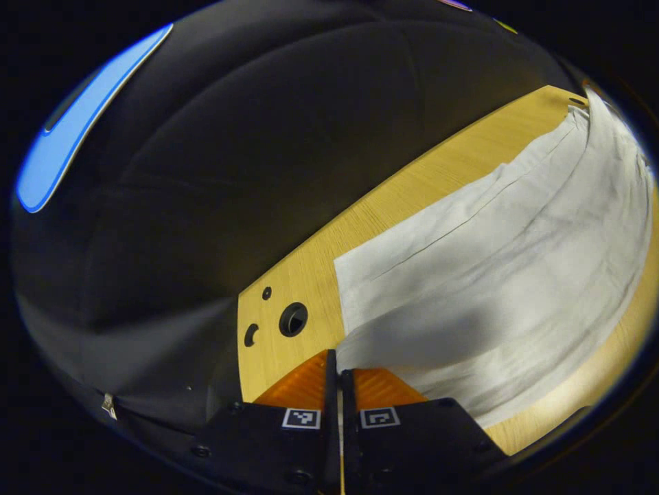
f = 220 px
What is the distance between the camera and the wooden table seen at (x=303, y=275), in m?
Roughly 0.297 m.
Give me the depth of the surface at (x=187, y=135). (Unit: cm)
Roughly 13.6 cm.
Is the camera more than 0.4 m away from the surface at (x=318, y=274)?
Nope.
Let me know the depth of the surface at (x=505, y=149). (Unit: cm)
Roughly 19.3 cm.
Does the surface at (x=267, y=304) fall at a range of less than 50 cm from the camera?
Yep.
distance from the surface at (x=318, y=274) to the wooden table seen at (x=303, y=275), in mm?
Roughly 28 mm.
